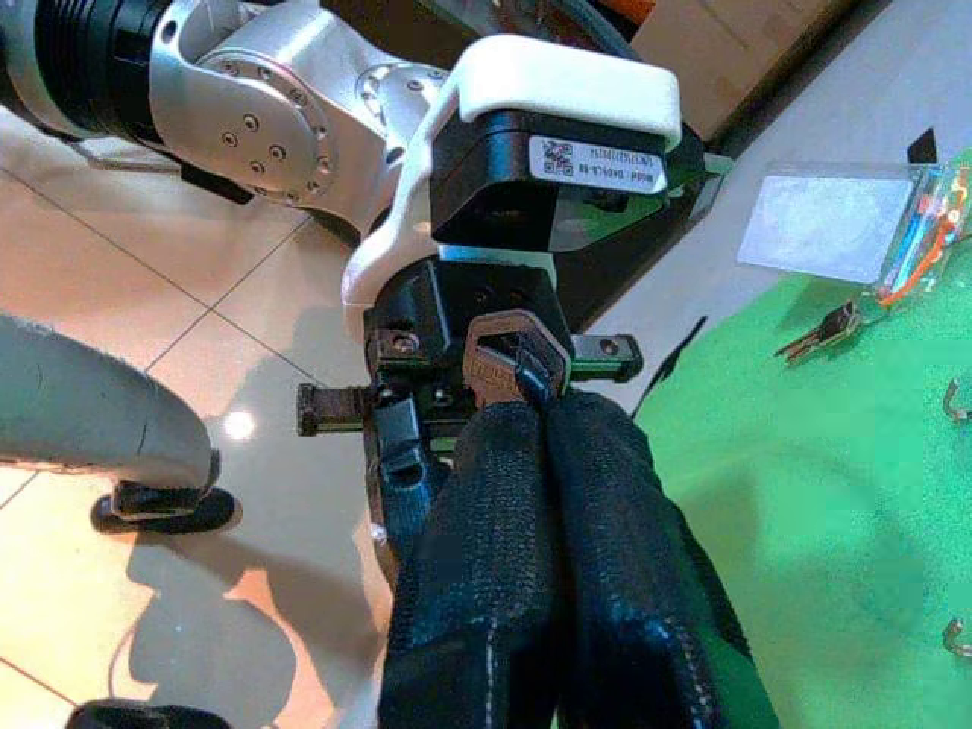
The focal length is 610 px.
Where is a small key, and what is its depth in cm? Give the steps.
Position in the image: (842, 322)
Endpoints: (785, 356), (860, 312)
Apparent size = sqrt((860 - 785)**2 + (356 - 312)**2) = 87 px
Real size ~ 4.6 cm
Depth = focal length * real size / apparent size = 610 * 4.6 / 87 = 32.3 cm
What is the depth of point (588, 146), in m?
0.112
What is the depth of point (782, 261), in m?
0.337
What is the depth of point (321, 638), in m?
0.795
